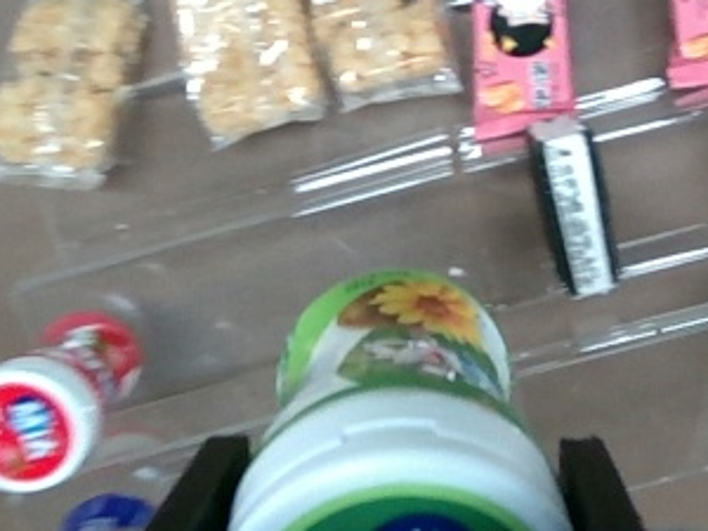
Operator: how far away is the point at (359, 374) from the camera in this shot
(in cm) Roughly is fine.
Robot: 15
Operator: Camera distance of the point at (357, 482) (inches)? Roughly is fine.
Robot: 5
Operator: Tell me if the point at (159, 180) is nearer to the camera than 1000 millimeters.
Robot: yes
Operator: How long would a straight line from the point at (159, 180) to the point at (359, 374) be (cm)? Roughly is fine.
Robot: 42
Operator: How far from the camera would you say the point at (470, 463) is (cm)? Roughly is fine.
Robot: 13
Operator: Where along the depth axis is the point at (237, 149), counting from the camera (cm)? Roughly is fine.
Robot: 54
